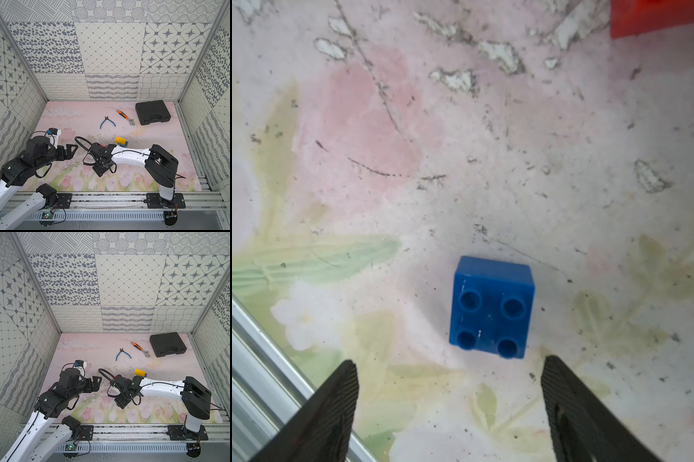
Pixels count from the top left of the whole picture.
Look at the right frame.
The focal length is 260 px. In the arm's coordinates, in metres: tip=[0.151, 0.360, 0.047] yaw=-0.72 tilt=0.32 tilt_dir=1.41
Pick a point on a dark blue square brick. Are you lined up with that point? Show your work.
Dark blue square brick: pixel (492, 307)
Spot straight below the gripper: (454, 351)
Error right in the image ≈ 0.014 m
Error up in the image ≈ 0.019 m
Image right, in the arm's axes = (cos(yaw), sin(yaw)) = (cos(-0.72), sin(-0.72)) = (0.752, -0.659)
Image up, in the arm's axes = (-sin(yaw), cos(yaw)) = (0.659, 0.752)
Move = error right * image right + error up * image up = 0.014 * (0.752, -0.659) + 0.019 * (0.659, 0.752) = (0.023, 0.005) m
New position = tip + move = (0.151, 0.360) + (0.023, 0.005) = (0.174, 0.365) m
Distance to move = sqrt(0.023^2 + 0.005^2) = 0.024 m
Lined up (within 0.02 m)? 0.024 >= 0.02, so no
